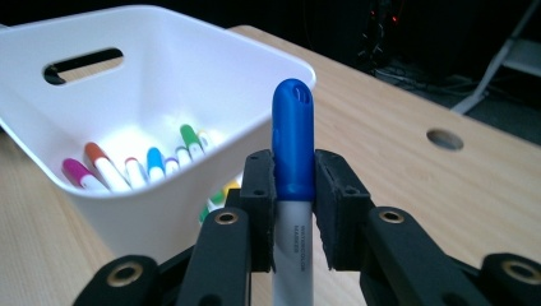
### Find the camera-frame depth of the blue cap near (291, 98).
About 11.0 centimetres.

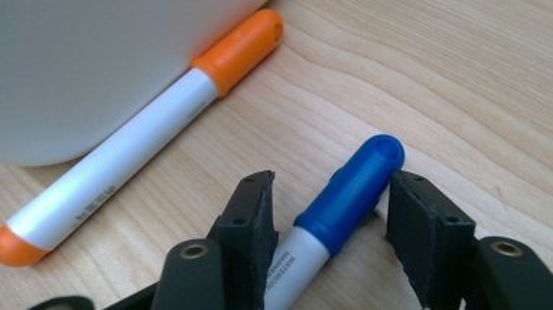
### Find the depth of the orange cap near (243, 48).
About 13.0 centimetres.

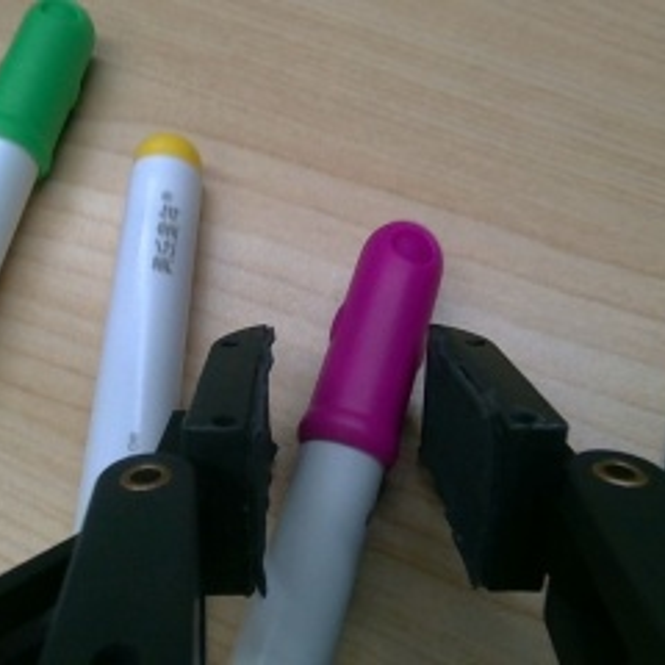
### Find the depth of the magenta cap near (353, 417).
About 10.2 centimetres.

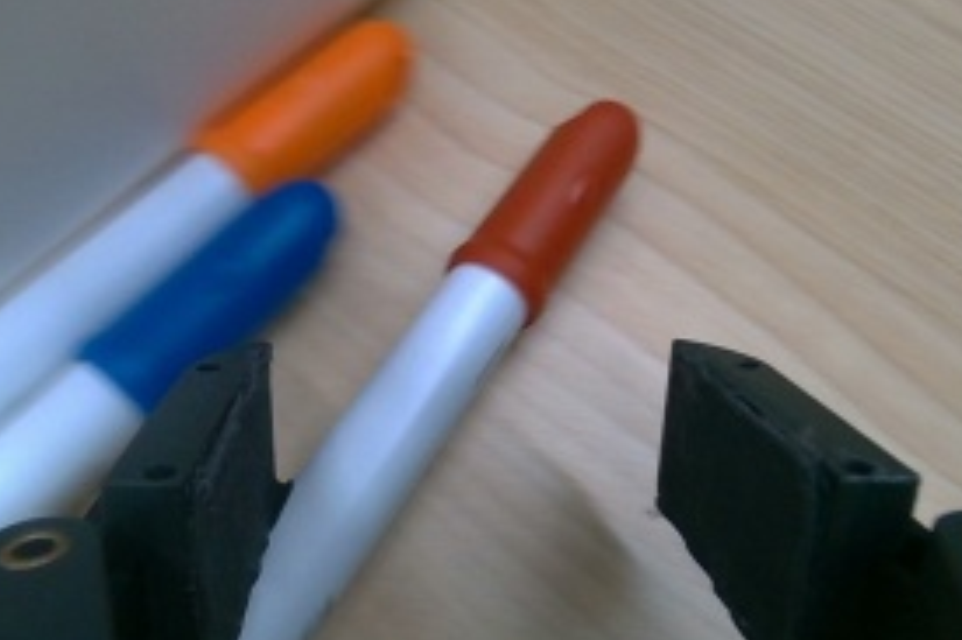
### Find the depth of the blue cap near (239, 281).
About 11.5 centimetres.

